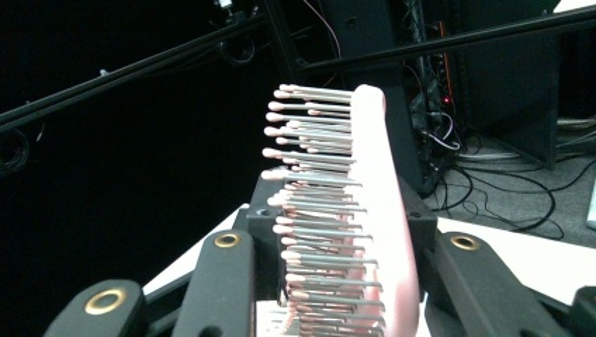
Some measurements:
Now find how far the surface at (x=579, y=125) is from the surface at (x=468, y=89). In cm, please.

56.7

Now find how far the surface at (x=370, y=183) is from the surface at (x=173, y=289). In cm, please.

5.0

Now find how far the surface at (x=160, y=299) is from the surface at (x=44, y=164). In cm, please.

99.6

If you measured from the camera, would the surface at (x=579, y=125) or the surface at (x=370, y=183) be closer?

surface at (x=370, y=183)

